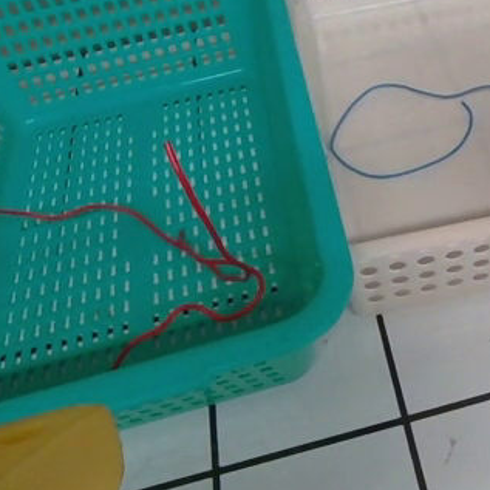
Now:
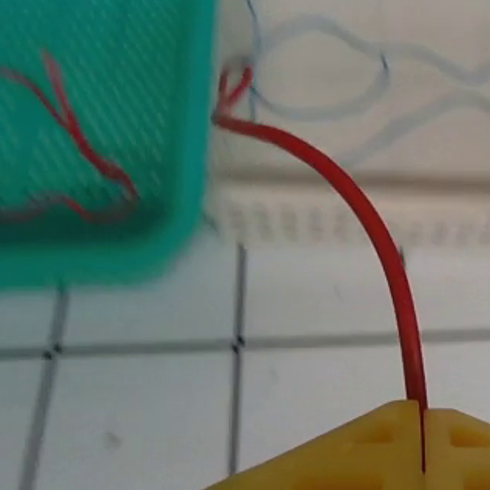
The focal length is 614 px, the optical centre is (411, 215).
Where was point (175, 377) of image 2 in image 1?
[349, 470]
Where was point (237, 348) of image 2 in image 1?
[404, 421]
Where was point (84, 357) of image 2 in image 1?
[246, 468]
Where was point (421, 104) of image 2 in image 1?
out of view
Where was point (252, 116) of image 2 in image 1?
[351, 188]
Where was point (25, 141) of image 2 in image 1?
[138, 267]
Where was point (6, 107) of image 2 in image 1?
[114, 239]
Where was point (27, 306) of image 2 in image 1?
[177, 430]
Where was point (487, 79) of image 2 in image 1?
out of view
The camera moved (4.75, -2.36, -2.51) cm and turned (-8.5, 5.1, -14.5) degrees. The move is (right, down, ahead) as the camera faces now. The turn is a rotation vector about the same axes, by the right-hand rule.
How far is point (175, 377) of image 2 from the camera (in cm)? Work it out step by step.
Match in image 1: (349, 470)
Lens distortion: small
With the camera's turn undone = (349, 470) rotated by (8.5, -5.1, 14.5) degrees = (249, 344)
Parallax in x = 249 - 175 = 74 px
Pixels from centre = 249 - 411 = -162 px
Depth = (focal length × move right - pixels from centre × move ahead) / parallax = (614 × 4.75 - (-162) × (-2.51)) / 74 = (2916.5 - 406.62) / 74 = 2509.88 / 74 = 33.9 cm
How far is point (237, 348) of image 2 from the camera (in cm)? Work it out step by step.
Match in image 1: (404, 421)
Lens distortion: small
With the camera's turn undone = (404, 421) rotated by (8.5, -5.1, 14.5) degrees = (312, 311)
Parallax in x = 312 - 237 = 75 px
Pixels from centre = 312 - 411 = -99 px
Depth = (focal length × move right - pixels from centre × move ahead) / parallax = (614 × 4.75 - (-99) × (-2.51)) / 75 = (2916.5 - 248.49) / 75 = 2668.01 / 75 = 35.6 cm
